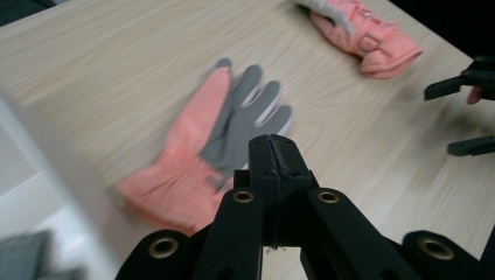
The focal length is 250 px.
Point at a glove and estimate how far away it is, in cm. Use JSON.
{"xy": [172, 191], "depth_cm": 24.2}
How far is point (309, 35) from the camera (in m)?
0.399
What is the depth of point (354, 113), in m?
0.345
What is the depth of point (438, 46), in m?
0.432
